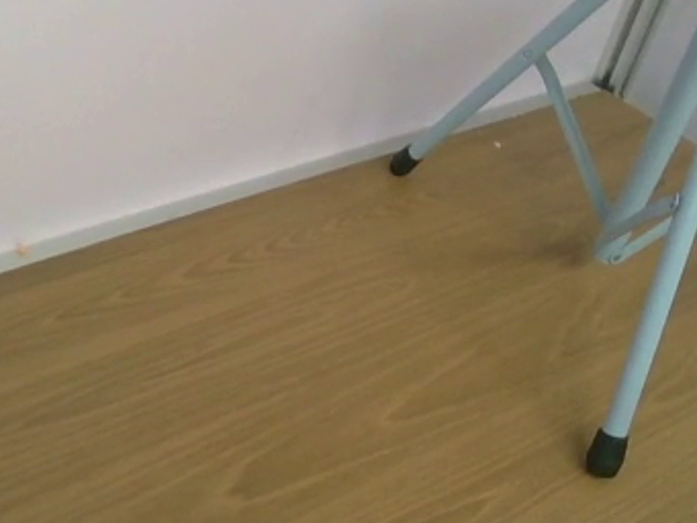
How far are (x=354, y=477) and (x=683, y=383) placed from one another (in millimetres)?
239

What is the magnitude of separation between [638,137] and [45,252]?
21.50 inches

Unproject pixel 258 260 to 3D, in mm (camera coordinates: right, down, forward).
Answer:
(-65, 0, 570)

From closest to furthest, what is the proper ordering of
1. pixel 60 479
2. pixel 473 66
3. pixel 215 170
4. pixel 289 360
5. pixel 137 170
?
pixel 60 479
pixel 289 360
pixel 137 170
pixel 215 170
pixel 473 66

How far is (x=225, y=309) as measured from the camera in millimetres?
529

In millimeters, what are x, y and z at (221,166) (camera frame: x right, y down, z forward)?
(-101, -75, 632)

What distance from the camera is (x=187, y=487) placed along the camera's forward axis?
42.2 centimetres

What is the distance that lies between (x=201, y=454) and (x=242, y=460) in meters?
0.023

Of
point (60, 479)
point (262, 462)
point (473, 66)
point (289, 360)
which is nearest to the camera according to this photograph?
point (60, 479)

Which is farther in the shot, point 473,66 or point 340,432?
point 473,66

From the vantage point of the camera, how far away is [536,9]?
0.764 metres

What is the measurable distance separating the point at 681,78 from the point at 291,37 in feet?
0.864

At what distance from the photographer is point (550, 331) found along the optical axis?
0.562 m

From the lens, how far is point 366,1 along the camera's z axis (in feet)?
2.065

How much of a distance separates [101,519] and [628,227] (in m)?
0.386

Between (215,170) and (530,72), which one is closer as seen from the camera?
(215,170)

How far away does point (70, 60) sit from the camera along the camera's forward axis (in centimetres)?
49.9

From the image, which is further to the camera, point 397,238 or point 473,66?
point 473,66

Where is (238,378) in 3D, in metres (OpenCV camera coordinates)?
(-0.068, 0.072, 0.486)

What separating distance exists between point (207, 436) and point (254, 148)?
0.272 m

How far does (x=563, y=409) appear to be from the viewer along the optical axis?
1.671 ft

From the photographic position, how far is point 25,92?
0.491 meters

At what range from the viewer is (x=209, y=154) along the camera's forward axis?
2.027 feet
